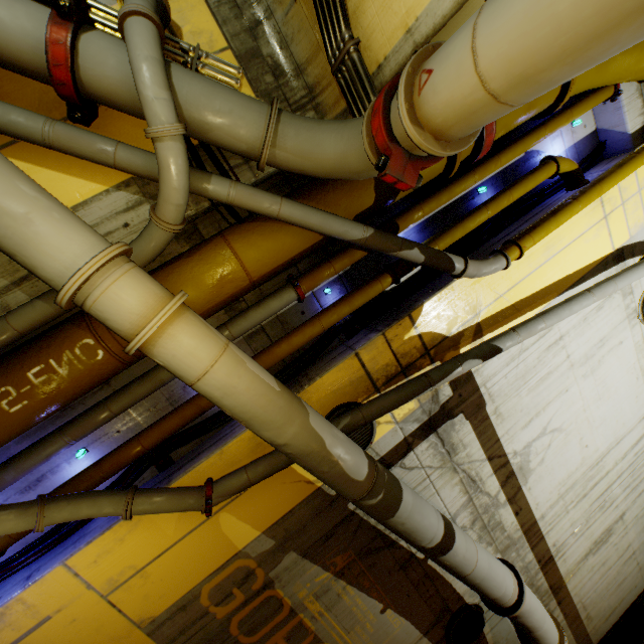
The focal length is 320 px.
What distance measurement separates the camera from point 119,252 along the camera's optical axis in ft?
7.50

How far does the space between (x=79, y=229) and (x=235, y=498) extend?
344 centimetres

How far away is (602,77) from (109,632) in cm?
989

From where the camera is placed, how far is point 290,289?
3947 mm

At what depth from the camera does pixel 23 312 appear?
2.88 metres

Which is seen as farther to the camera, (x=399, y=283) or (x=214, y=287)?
(x=399, y=283)

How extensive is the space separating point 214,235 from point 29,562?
438 cm

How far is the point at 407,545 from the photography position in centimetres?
507

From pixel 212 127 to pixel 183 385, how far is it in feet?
9.62

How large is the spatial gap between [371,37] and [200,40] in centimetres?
181

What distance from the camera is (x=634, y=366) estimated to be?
6332mm

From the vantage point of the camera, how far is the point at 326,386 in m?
4.24

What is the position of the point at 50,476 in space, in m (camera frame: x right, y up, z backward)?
(-3.16, -1.80, -3.75)

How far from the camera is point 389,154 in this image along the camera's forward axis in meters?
2.31

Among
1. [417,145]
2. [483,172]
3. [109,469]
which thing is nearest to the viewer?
[417,145]

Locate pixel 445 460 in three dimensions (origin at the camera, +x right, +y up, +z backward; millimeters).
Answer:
(1945, -2184, -5082)

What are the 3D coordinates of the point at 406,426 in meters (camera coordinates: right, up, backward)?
(1.24, -1.53, -4.74)

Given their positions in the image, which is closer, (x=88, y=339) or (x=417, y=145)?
(x=417, y=145)

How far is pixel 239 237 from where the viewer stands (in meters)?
3.44

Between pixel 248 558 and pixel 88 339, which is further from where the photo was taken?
pixel 248 558

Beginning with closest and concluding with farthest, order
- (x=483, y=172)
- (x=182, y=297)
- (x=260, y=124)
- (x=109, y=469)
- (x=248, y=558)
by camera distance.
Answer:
(x=182, y=297)
(x=260, y=124)
(x=109, y=469)
(x=248, y=558)
(x=483, y=172)

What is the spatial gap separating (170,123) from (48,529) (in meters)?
4.70

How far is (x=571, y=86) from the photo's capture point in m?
4.47
